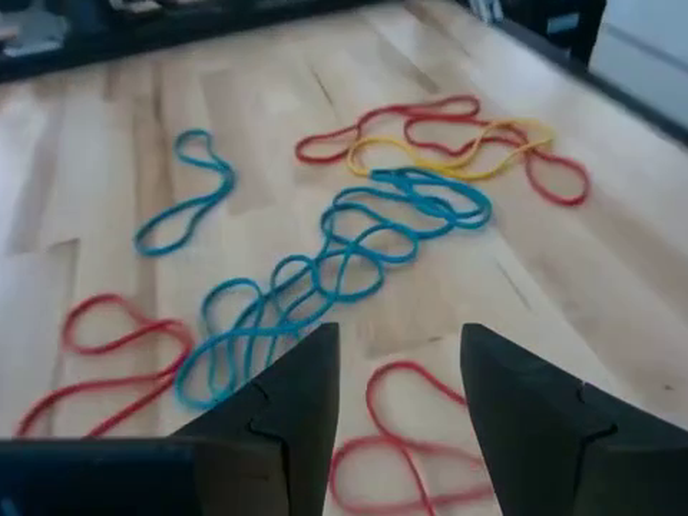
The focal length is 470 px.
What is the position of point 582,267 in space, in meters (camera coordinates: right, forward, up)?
(0.116, 0.220, -0.004)

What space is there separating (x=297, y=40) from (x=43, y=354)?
1.182 ft

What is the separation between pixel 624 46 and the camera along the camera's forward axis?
2.058 meters

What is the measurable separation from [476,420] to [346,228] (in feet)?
0.570

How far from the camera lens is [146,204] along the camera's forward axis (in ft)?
0.962

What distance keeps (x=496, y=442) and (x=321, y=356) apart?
0.117 feet

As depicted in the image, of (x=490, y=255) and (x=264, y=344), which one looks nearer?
(x=264, y=344)

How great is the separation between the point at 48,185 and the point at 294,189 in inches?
6.87

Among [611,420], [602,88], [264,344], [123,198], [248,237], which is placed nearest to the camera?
[611,420]

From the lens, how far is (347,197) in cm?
27.8

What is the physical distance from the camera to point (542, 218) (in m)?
0.246

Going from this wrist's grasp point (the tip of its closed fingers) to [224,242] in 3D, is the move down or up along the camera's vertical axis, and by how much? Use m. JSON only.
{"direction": "up", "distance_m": 0.028}

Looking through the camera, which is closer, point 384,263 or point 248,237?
point 384,263

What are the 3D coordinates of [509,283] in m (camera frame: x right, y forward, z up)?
(0.079, 0.218, -0.012)

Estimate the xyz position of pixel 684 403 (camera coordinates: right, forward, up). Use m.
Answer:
(0.128, 0.168, -0.055)

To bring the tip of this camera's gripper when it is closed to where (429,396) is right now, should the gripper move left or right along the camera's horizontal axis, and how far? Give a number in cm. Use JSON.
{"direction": "right", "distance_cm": 2.0}

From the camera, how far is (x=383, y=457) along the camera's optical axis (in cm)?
16.8

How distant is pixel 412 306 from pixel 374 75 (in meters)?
0.243

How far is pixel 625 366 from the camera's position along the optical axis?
0.596 feet

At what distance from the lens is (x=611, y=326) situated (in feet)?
0.640

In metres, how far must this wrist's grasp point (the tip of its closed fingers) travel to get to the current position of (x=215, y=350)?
0.125

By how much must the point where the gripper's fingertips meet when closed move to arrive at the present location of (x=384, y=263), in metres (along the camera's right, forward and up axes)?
(0.007, 0.127, 0.018)

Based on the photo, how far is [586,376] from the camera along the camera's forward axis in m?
0.181

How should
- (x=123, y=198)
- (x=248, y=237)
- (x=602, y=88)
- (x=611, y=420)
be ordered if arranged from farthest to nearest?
(x=602, y=88), (x=123, y=198), (x=248, y=237), (x=611, y=420)

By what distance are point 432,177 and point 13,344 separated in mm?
237

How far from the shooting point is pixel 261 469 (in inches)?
1.88

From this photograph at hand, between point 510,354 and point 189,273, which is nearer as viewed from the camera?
point 510,354
